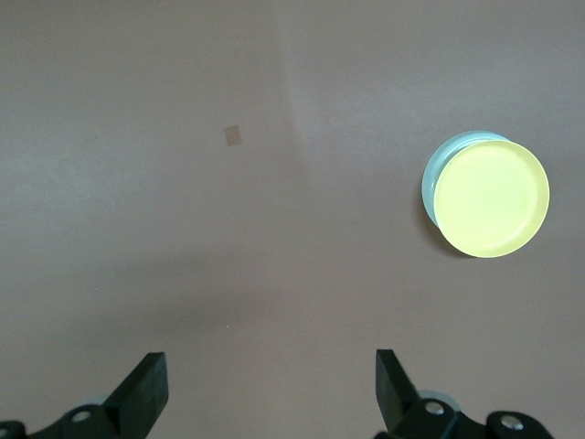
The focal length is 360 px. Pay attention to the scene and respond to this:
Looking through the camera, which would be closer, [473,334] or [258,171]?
[258,171]

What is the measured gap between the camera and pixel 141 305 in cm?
59.5

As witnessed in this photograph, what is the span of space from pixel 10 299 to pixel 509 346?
85.9 cm

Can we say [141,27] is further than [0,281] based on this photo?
No

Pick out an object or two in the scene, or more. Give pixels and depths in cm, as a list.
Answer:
- yellow plate [494,199]: 56.6 cm
- green plate [434,169]: 56.4 cm

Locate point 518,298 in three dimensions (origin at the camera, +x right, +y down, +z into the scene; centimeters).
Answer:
(38.6, 13.0, 60.7)

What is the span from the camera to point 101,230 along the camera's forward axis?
57.9 centimetres

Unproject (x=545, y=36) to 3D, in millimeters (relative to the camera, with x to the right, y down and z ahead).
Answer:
(394, -295, 555)

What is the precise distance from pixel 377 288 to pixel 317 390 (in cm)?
20.9

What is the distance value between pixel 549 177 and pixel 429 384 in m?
0.41

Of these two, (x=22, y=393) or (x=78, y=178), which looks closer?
(x=78, y=178)

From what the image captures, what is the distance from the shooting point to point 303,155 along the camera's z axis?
0.57 m

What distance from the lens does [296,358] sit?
61.1 centimetres

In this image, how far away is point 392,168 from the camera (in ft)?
1.89

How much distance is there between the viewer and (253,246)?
586 millimetres

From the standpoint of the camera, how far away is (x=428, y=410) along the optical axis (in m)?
0.10

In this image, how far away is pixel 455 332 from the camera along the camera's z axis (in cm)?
61.1

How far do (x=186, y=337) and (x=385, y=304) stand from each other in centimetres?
34.3
